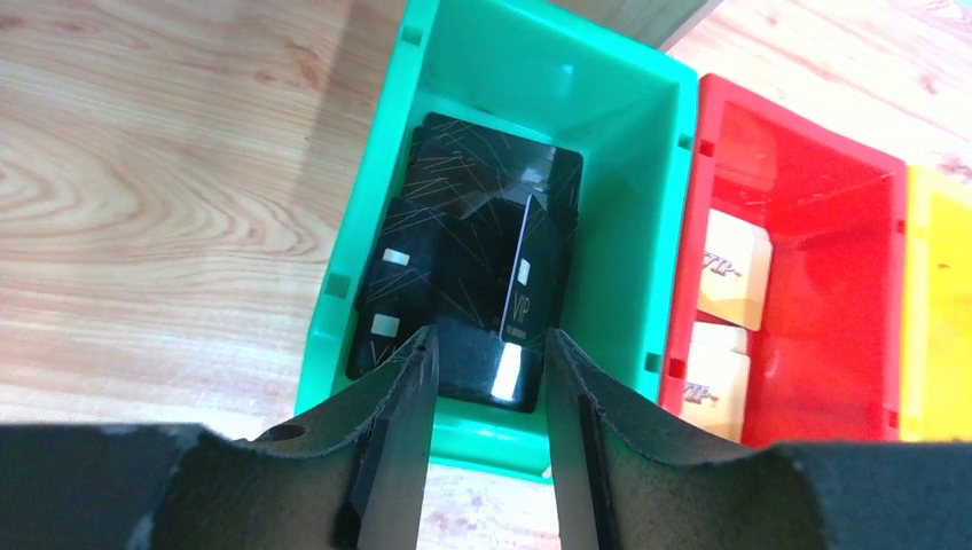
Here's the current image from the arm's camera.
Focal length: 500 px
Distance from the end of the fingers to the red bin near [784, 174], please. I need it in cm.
19.3 centimetres
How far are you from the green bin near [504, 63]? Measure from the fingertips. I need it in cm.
12.5 centimetres
